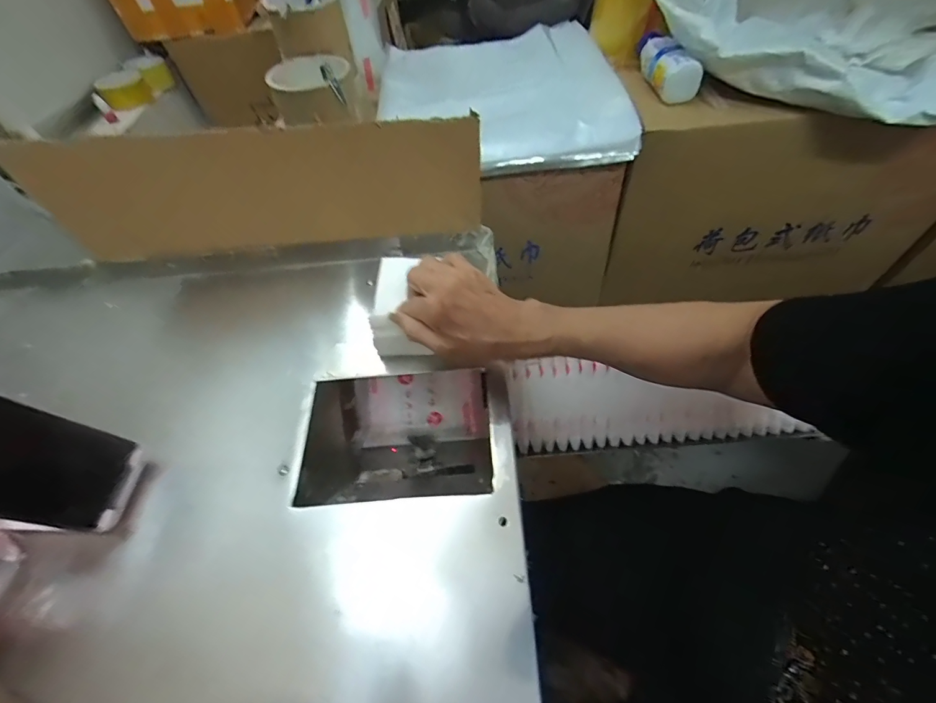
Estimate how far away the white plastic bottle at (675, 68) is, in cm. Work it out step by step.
Edge pixels: (640, 40), (695, 95)
Actual size ≈ 10.7 cm
Size in the image = √((695 − 640)² + (95 − 40)²) = 78 px
Focal length ≈ 410 px
Distance from the camera = focal length × actual size / size in the image = 410 × 10.7 / 78 = 56.2 cm
